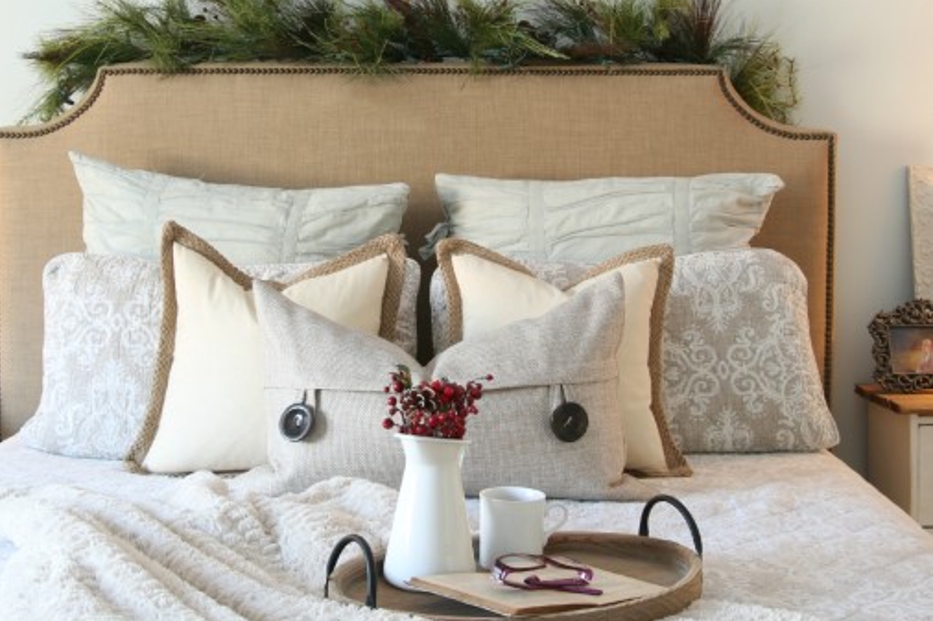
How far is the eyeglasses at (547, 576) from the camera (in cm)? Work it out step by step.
Edges: (492, 570), (595, 578)
Real size ~ 11.2 cm
Size in pixels = sqrt((595 - 492)**2 + (578 - 570)**2) = 103 px
Focal length ~ 1340 px
Distance = focal length * real size / size in pixels = 1340 * 11.2 / 103 = 145.7 cm
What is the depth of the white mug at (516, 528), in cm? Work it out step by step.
Edges: (478, 520), (565, 520)
Real size ~ 10.1 cm
Size in pixels = 565 - 478 = 87 px
Distance = focal length * real size / size in pixels = 1340 * 10.1 / 87 = 155.6 cm
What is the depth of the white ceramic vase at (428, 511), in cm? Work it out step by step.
Edges: (404, 434), (403, 588)
Real size ~ 17.4 cm
Size in pixels = sqrt((404 - 403)**2 + (588 - 434)**2) = 154 px
Distance = focal length * real size / size in pixels = 1340 * 17.4 / 154 = 151.4 cm
